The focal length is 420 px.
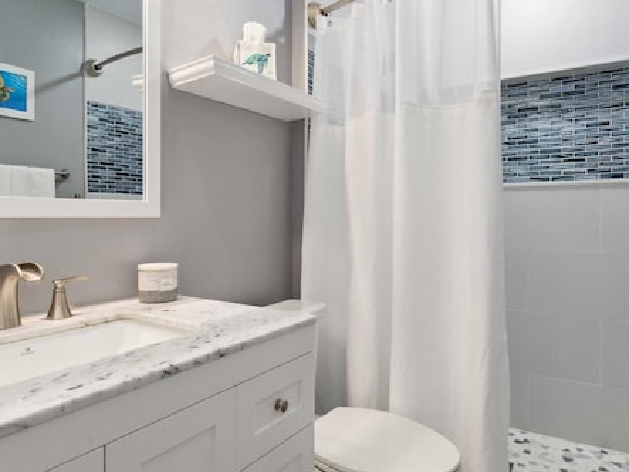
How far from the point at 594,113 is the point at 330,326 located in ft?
5.54

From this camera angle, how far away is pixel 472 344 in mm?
1349

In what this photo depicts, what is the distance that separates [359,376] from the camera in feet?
5.30

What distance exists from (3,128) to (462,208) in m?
1.28

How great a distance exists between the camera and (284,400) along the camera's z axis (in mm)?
940

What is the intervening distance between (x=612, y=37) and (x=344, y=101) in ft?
4.45

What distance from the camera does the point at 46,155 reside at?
1.05m

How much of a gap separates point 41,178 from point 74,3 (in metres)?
0.47

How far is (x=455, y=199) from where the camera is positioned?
141cm

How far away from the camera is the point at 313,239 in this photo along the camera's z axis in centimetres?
172

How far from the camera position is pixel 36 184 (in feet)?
3.37

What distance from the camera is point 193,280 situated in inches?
56.1

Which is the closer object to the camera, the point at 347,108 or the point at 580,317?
the point at 347,108

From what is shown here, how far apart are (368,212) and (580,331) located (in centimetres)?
131

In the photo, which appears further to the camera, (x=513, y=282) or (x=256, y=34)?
(x=513, y=282)

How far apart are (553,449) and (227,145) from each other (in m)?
2.06

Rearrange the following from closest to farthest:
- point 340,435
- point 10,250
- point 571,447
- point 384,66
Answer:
point 10,250
point 340,435
point 384,66
point 571,447

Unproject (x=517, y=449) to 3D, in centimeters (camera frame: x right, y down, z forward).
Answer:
(99, 104, 200)

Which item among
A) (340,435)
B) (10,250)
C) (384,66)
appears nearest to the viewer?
(10,250)

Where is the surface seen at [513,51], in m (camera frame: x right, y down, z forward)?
(1.05, -0.97, 2.15)

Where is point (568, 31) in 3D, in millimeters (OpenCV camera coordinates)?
(1260, -1008, 2002)

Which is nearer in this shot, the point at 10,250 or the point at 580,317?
the point at 10,250

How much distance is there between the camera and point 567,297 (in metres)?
2.04
